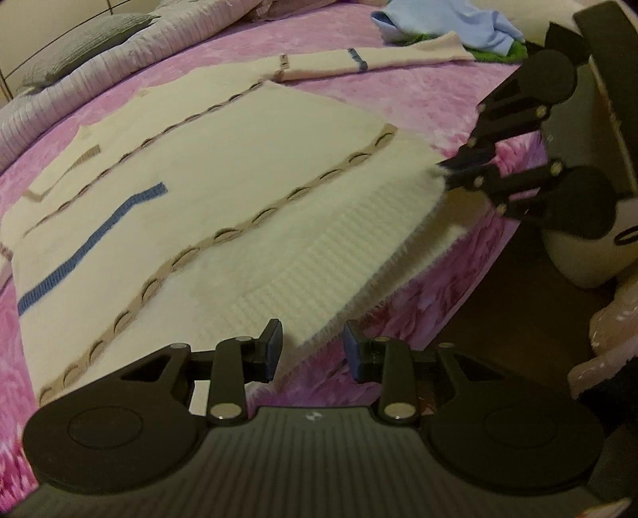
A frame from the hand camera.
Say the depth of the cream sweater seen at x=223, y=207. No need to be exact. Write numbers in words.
nine inches
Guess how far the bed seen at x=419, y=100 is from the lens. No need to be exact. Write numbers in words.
fourteen inches
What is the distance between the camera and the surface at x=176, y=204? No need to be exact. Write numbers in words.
ten inches
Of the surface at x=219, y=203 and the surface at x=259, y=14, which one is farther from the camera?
the surface at x=259, y=14
